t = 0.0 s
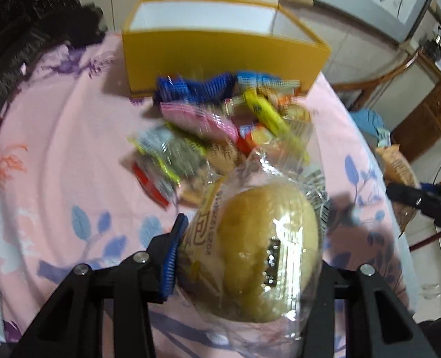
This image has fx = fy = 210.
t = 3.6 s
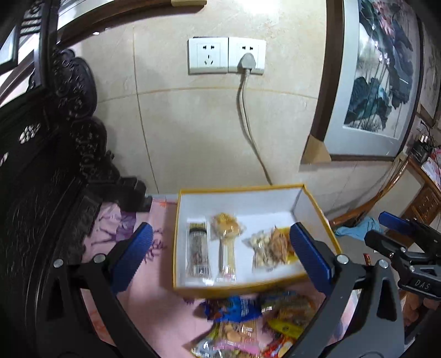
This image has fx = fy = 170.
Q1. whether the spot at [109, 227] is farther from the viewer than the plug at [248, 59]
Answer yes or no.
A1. yes

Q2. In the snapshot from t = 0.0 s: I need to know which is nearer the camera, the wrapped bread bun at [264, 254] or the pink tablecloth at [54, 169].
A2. That's the wrapped bread bun.

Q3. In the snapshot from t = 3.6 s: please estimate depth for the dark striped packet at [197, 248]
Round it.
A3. It's roughly 15 in from the lens.

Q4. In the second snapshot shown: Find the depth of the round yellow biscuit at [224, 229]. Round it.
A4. Depth: 16 in.

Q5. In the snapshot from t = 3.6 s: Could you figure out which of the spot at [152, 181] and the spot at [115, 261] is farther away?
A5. the spot at [152, 181]

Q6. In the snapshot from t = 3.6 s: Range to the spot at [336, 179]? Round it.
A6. Close to 24 in.

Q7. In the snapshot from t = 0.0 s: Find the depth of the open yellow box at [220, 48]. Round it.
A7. About 10 in from the camera.

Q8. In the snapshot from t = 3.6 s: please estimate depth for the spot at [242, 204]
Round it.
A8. Estimated at 17 in.

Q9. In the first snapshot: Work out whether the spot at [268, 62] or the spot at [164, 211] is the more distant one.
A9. The spot at [268, 62], I'd say.

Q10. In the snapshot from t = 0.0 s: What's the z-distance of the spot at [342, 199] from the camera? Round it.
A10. The camera is 11 in from the spot at [342, 199].

